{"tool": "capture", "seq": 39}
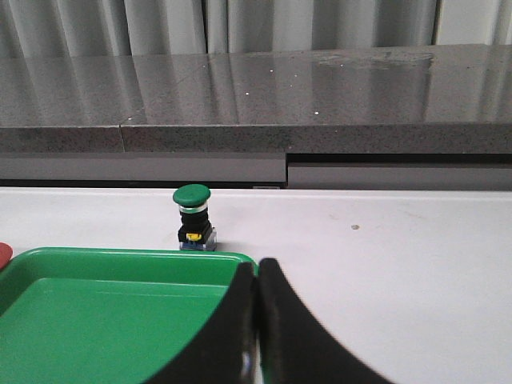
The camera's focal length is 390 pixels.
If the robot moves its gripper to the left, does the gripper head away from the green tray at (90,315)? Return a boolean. false
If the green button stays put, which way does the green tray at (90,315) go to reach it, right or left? right
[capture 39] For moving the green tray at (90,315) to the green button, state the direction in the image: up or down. up
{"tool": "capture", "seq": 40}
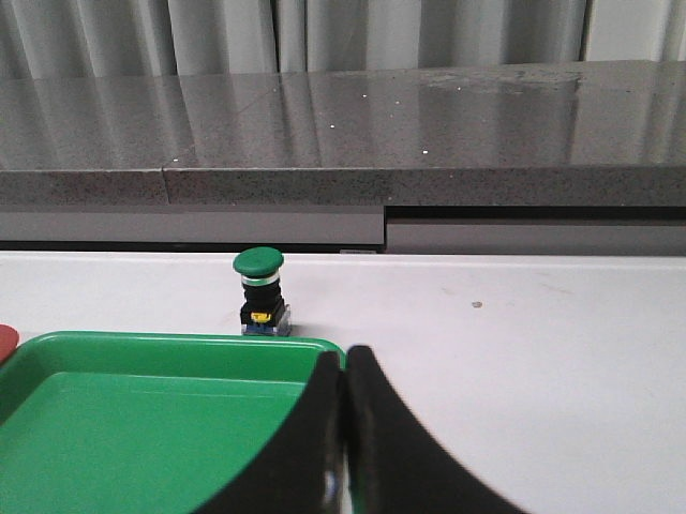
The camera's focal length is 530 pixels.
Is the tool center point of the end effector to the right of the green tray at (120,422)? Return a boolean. true
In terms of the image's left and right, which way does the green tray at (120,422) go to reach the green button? right
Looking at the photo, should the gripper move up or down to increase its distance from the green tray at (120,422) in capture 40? up
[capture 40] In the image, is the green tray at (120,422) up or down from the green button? down
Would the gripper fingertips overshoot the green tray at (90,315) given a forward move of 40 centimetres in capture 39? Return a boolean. true
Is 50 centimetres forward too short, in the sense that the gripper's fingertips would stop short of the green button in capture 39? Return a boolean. false
